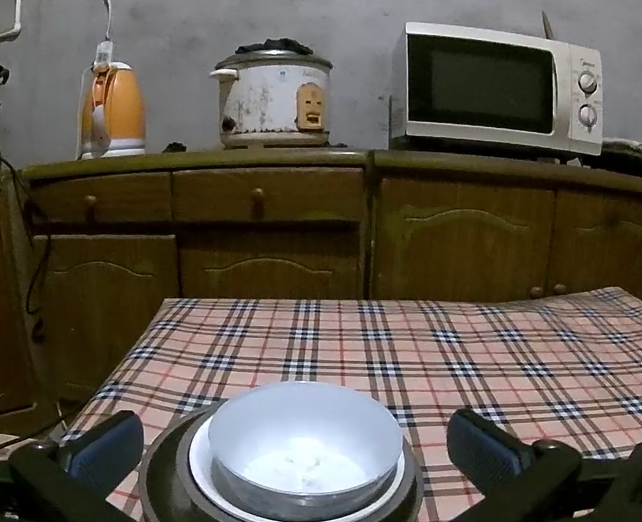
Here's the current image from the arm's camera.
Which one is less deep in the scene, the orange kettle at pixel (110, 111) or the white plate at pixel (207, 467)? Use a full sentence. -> Between the white plate at pixel (207, 467) and the orange kettle at pixel (110, 111), the nearer to the camera turns out to be the white plate.
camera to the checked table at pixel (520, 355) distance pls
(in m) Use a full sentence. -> In camera coordinates, the checked table at pixel (520, 355) has a depth of 0.584 meters.
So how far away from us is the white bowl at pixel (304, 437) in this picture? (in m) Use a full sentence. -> In camera coordinates, the white bowl at pixel (304, 437) has a depth of 0.337 meters.
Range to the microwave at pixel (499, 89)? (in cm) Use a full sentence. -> In camera coordinates, the microwave at pixel (499, 89) has a depth of 89.4 centimeters.
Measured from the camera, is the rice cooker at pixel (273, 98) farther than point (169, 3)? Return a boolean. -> False
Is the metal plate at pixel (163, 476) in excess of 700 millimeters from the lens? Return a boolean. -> False
